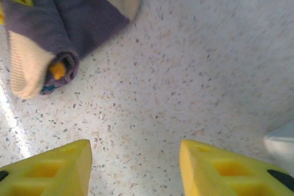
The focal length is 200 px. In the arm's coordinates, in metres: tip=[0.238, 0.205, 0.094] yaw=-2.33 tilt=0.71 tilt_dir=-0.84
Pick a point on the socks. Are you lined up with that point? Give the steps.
Socks: at (60, 28)
Spot straight below the gripper: (128, 138)
Error right in the image ~ -0.052 m
Error up in the image ~ 0.081 m
Image right, in the arm's axes = (cos(yaw), sin(yaw)) = (cos(-2.33), sin(-2.33)) = (-0.688, -0.725)
Image up, in the arm's axes = (-sin(yaw), cos(yaw)) = (0.725, -0.688)
Move = error right * image right + error up * image up = -0.052 * (-0.688, -0.725) + 0.081 * (0.725, -0.688) = (0.095, -0.018) m
New position = tip + move = (0.238, 0.205) + (0.095, -0.018) = (0.333, 0.187) m
Distance to move = sqrt(0.095**2 + (-0.018)**2) = 0.097 m
Lined up (within 0.02 m)? 0.097 >= 0.02, so no
